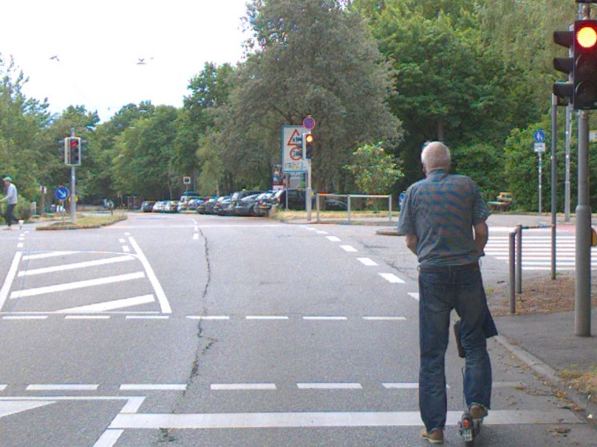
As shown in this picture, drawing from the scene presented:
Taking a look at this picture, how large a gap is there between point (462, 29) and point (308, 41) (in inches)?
816

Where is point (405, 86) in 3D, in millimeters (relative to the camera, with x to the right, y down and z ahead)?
(5434, -6660, 60428)

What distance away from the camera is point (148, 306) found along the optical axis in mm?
15357

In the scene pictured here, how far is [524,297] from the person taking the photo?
16.4 m

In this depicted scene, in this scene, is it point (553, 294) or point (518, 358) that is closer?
point (518, 358)

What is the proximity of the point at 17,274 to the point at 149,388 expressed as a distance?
11314 mm

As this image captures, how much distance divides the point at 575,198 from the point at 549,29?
6070 millimetres

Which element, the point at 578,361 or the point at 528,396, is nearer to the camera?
the point at 528,396

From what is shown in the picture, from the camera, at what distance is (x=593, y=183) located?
43112mm

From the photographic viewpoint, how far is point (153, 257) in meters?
23.5

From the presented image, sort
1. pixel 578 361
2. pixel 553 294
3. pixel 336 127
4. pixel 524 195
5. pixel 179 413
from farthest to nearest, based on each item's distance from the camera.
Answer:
pixel 336 127
pixel 524 195
pixel 553 294
pixel 578 361
pixel 179 413

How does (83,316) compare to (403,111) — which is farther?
(403,111)

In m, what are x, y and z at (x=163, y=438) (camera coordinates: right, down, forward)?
(-0.84, 1.28, 7.51)

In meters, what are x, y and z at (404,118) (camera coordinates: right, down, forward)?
(5.47, -5.16, 61.22)

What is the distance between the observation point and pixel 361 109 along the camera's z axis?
51.7m

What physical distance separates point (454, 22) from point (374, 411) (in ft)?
207

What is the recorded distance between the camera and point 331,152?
52.4 metres

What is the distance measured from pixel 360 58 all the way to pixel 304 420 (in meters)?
45.6

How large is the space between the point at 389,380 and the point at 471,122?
176 ft

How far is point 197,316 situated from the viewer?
1423 cm

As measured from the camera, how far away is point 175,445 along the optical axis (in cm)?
732

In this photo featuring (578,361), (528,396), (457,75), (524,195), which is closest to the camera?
(528,396)

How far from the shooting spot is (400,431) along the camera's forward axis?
766 centimetres
